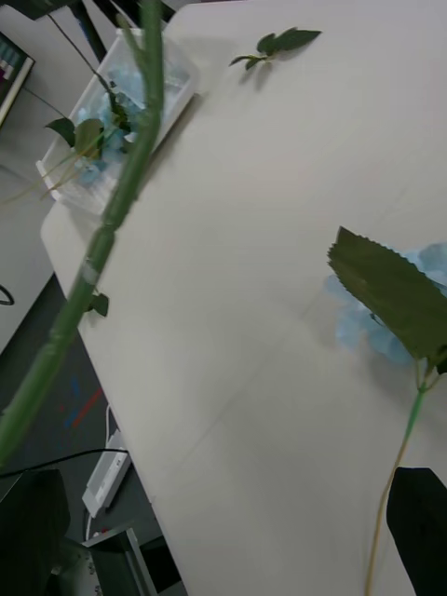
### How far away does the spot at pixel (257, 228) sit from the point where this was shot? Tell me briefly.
50.5 cm from the camera.

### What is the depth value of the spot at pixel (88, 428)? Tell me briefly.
Somewhere near 186.8 cm.

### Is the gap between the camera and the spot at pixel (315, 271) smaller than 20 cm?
no

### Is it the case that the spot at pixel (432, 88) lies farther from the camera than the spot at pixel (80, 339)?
no

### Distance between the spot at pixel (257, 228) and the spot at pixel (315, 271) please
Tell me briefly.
roughly 12.0 cm

